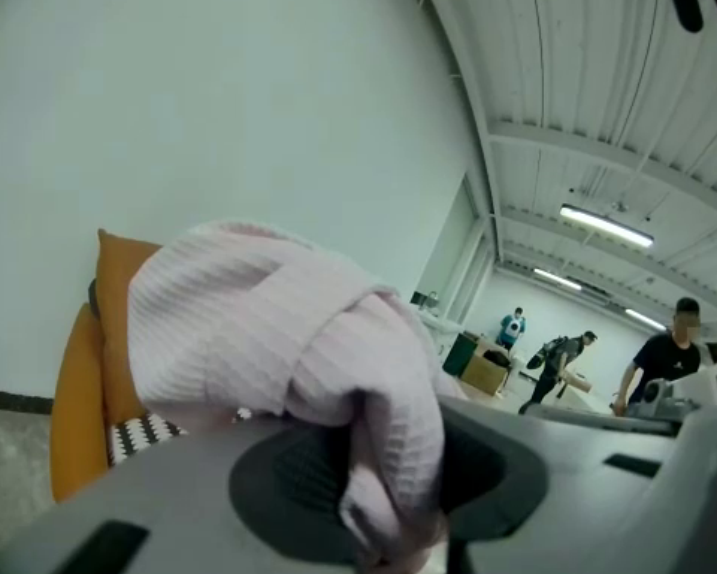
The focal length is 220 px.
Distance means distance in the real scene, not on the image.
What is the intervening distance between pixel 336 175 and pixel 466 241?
272.9 cm

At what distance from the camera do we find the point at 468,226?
302.4 cm

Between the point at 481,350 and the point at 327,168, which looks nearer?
the point at 327,168

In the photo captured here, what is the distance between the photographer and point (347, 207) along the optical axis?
47.26 inches

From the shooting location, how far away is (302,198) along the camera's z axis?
100.0 centimetres

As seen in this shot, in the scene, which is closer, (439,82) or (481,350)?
(439,82)

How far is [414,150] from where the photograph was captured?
137.1 cm

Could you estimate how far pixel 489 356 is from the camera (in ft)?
9.056

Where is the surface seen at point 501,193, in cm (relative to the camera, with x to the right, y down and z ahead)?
(201.4, -136.2, 269.5)

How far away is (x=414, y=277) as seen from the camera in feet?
6.655

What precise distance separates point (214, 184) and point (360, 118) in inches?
30.55

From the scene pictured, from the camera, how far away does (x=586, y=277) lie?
305.0 centimetres

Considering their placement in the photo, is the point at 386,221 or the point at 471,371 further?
the point at 471,371

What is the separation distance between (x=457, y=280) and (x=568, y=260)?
249.9cm

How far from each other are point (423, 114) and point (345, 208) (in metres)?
0.913

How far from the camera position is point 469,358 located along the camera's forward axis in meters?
2.704

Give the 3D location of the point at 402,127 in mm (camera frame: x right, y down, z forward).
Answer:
(250, -999, 1214)

